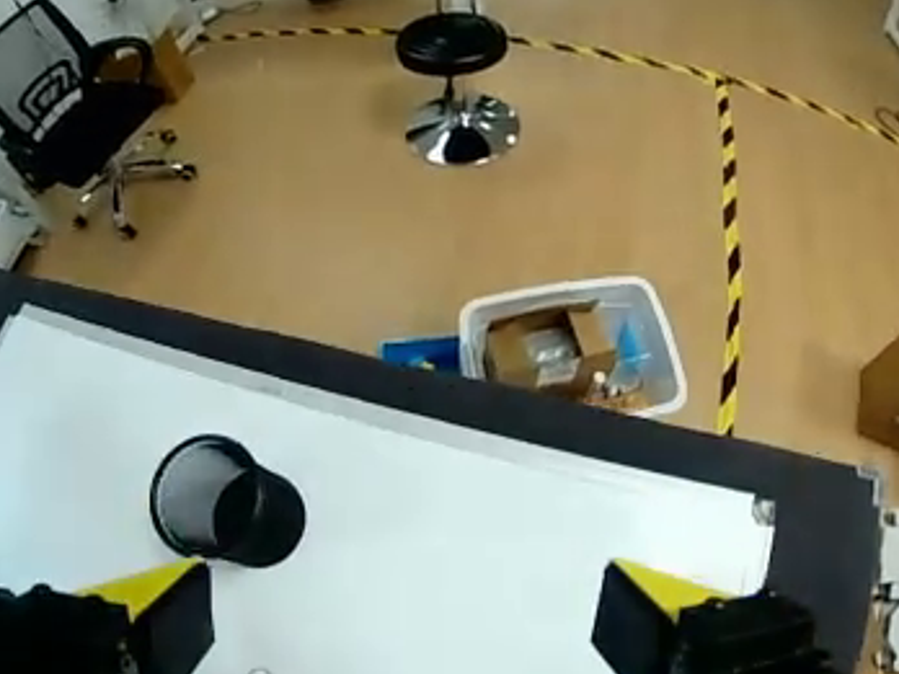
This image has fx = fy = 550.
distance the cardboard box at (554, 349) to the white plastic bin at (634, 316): 21.5 cm
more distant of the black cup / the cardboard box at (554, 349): The cardboard box
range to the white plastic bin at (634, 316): 107.1 cm
